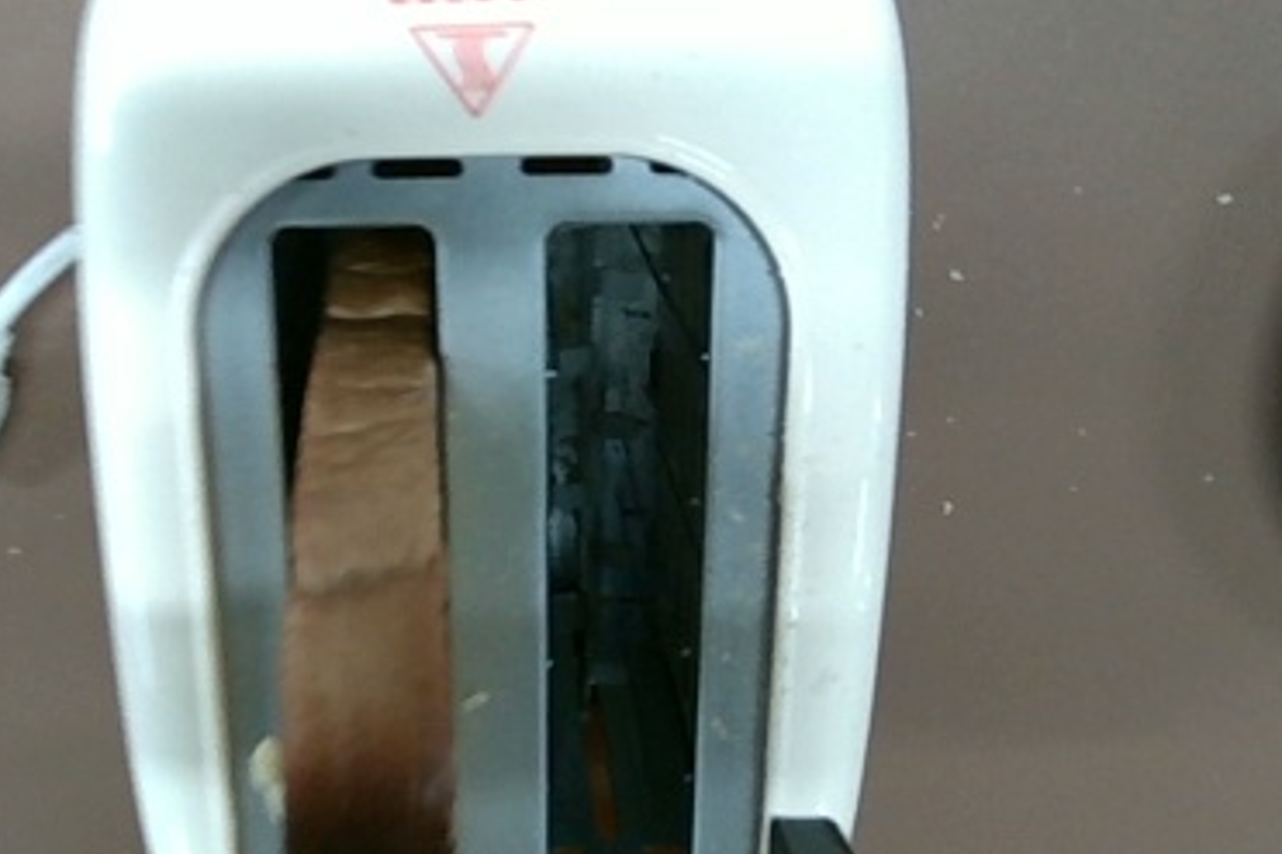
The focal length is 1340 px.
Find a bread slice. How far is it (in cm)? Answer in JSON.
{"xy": [374, 710], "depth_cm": 14.8}
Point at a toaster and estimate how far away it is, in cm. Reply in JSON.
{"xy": [499, 19], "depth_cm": 18.6}
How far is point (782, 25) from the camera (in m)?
0.189
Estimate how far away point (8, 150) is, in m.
0.354
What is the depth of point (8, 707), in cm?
40.4
